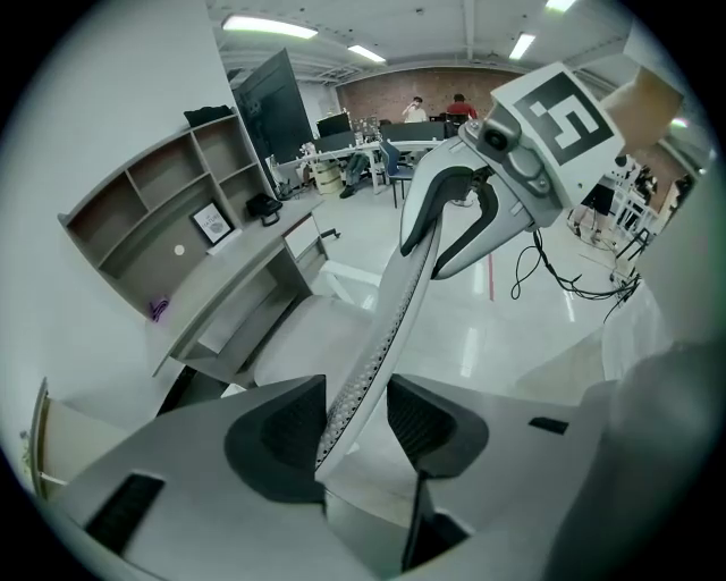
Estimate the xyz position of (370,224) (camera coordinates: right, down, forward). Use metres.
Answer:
(0.125, -0.795, 1.939)

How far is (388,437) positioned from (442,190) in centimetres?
94.4

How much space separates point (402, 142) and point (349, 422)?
2.625m

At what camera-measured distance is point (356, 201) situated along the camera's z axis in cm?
246.8

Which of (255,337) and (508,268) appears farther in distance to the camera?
(508,268)

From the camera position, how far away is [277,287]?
1061mm

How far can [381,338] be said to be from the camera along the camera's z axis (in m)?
0.097

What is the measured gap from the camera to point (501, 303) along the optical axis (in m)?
0.982

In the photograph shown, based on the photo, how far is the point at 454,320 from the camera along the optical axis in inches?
38.88

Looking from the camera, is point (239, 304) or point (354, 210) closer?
point (239, 304)

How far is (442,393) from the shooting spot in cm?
6.7

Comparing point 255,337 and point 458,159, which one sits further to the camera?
point 255,337

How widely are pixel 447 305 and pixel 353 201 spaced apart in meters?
2.185

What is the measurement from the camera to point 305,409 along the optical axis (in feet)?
0.222

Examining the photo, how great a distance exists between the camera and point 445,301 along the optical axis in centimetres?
108.5

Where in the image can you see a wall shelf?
(148,203)

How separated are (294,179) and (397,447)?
4.754 m

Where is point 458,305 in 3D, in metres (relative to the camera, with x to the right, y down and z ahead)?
(0.660, 0.097, 1.045)

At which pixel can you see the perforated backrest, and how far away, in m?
[387, 319], 0.106 m
